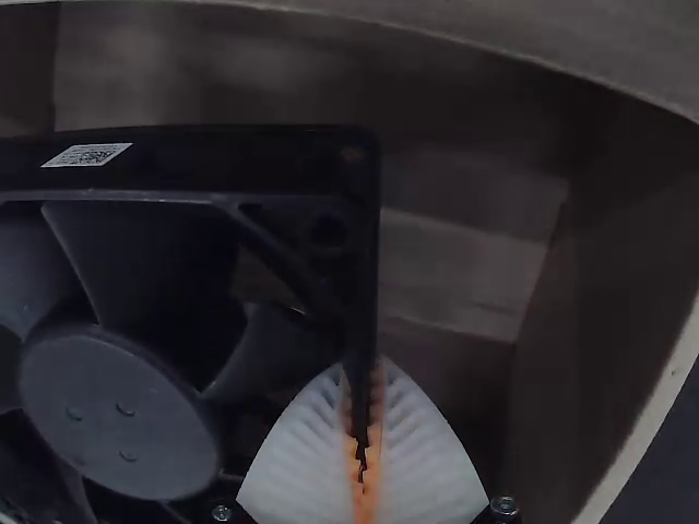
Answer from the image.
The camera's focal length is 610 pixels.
### Please identify which of the spot at pixel (634, 157) and the spot at pixel (532, 451) is nearest the camera.
The spot at pixel (634, 157).

### Compare the depth of the spot at pixel (484, 193) and the spot at pixel (680, 362); which is closer to the camera?
The spot at pixel (680, 362).

### How far back from the lens is the spot at pixel (451, 194) in inches?
6in.

### What depth would a depth sensor at the camera report for the spot at pixel (303, 115) in inches?
6in.

### what is distance between the spot at pixel (532, 451) and the spot at pixel (634, 157)
In inches, please.
3in.

### What's the depth to the spot at pixel (360, 110) in inches?
6in.

